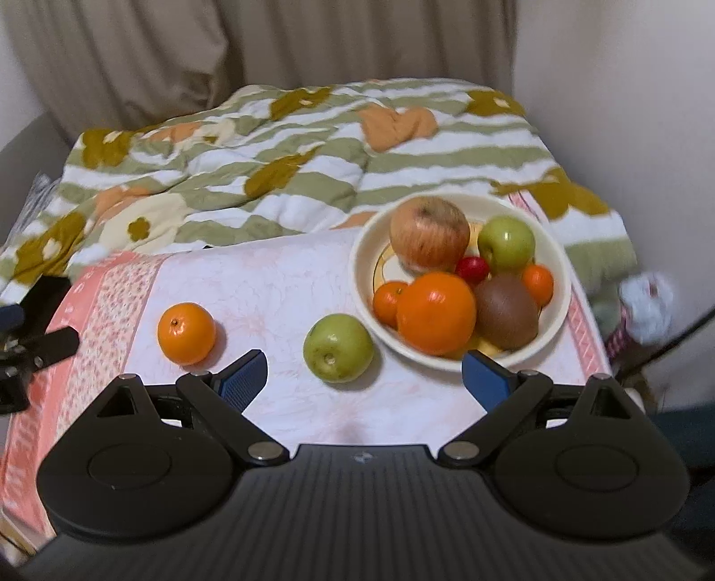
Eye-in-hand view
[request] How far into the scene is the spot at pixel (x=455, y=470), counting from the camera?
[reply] 0.051 meters
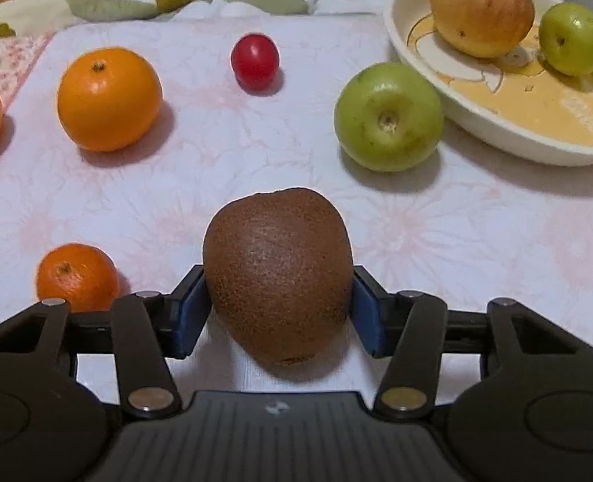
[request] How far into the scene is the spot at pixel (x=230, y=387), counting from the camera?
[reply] 0.159 meters
